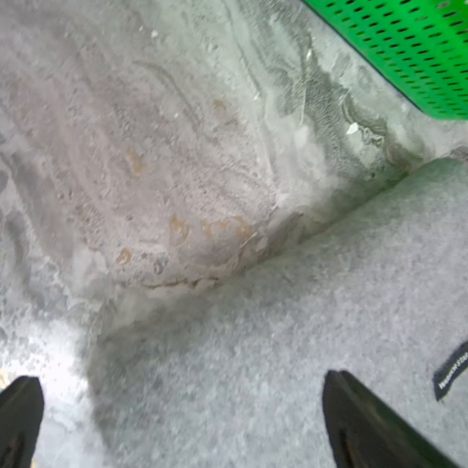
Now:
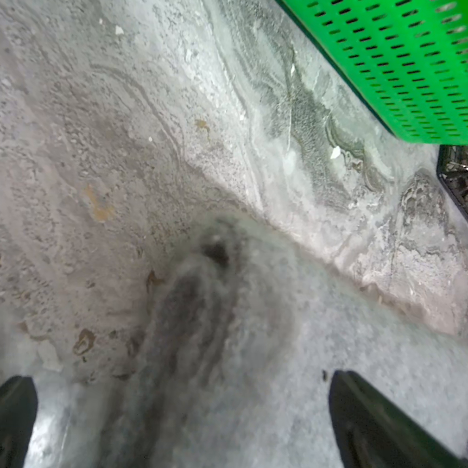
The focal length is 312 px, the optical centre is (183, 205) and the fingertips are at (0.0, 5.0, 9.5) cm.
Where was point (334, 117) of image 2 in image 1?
[353, 95]
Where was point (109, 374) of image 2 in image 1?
[140, 283]
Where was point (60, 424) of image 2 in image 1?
[107, 308]
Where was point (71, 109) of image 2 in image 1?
[118, 93]
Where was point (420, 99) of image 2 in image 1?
[436, 77]
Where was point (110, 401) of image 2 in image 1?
[141, 302]
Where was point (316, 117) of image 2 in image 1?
[332, 96]
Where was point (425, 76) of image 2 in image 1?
[434, 55]
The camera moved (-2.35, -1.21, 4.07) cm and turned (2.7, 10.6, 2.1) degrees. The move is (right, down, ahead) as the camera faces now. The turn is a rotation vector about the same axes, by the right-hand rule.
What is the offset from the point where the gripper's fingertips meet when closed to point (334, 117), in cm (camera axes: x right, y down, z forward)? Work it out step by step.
In image 1: (353, 95)
Lens distortion: small
With the camera's turn undone = (353, 95) rotated by (-2.7, -10.6, -2.1) degrees = (279, 114)
Shift in x = 279 - 334 = -55 px
Pixels from centre = 279 - 183 = 96 px
Depth = (focal length * move right - pixels from centre * move ahead) / shift = (312 * (-2.35) - 96 * 4.07) / (-55) = (-733.2 - 390.72) / (-55) = -1123.92 / (-55) = 20.4 cm
Right of the camera: about 9.9 cm
Down from the camera: about -5.5 cm
Offset = (right, down, depth) - fingertips = (9.9, -5.5, 20.4) - (0.0, 5.0, 9.5) = (9.9, -10.5, 10.9) cm
Between the fingers? no
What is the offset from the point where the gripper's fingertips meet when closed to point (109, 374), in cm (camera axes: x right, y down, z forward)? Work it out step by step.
In image 1: (140, 283)
Lens distortion: small
With the camera's turn undone = (140, 283) rotated by (-2.7, -10.6, -2.1) degrees = (81, 305)
Shift in y = 305 - 374 = -69 px
Pixels from centre = 305 - 205 = 100 px
Depth = (focal length * move down - pixels from centre * move ahead) / shift = (312 * (-1.21) - 100 * 4.07) / (-69) = (-377.52 - 407) / (-69) = -784.52 / (-69) = 11.4 cm
Right of the camera: about -2.7 cm
Down from the camera: about 5.8 cm
Offset = (right, down, depth) - fingertips = (-2.7, 5.8, 11.4) - (0.0, 5.0, 9.5) = (-2.7, 0.8, 1.9) cm
Between the fingers? maybe
